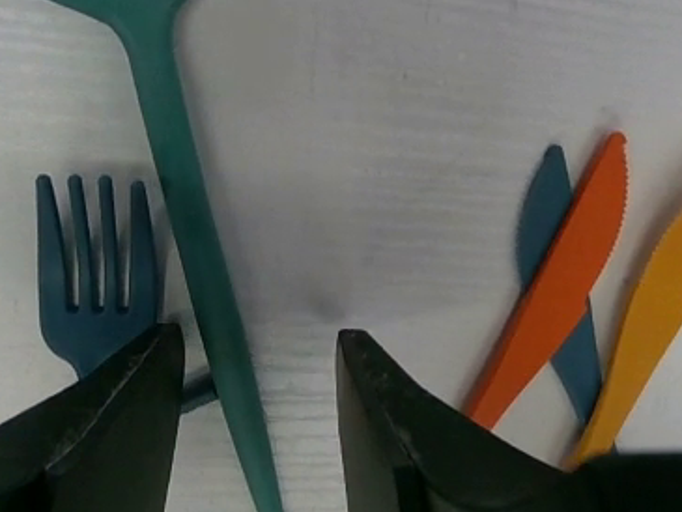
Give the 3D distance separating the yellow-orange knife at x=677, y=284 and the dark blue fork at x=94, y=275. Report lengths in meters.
0.120 m.

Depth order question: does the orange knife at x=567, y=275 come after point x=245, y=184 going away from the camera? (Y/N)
Y.

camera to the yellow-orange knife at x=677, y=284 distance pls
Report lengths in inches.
6.3 in.

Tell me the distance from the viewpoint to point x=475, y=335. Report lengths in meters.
0.164 m.

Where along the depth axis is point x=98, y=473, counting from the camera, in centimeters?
8.6 cm.

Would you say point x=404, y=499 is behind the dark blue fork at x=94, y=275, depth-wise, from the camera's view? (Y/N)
N.

